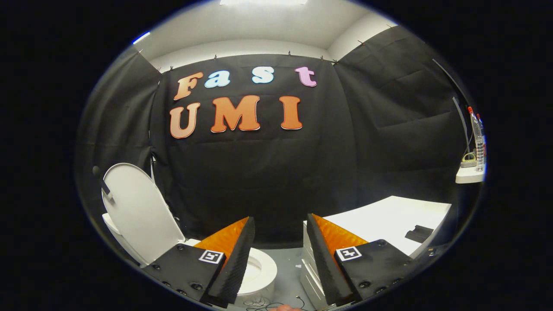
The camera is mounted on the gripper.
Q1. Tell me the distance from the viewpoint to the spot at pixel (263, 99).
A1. 96.2 centimetres

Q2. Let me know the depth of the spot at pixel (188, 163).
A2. 95.9 centimetres

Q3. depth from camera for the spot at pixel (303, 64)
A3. 97.9 centimetres

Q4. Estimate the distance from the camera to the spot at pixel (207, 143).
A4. 95.4 centimetres

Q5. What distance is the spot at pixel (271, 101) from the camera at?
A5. 96.8 centimetres

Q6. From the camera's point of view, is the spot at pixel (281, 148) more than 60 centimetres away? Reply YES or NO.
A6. YES

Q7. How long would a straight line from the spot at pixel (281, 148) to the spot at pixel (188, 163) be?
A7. 77.6 centimetres

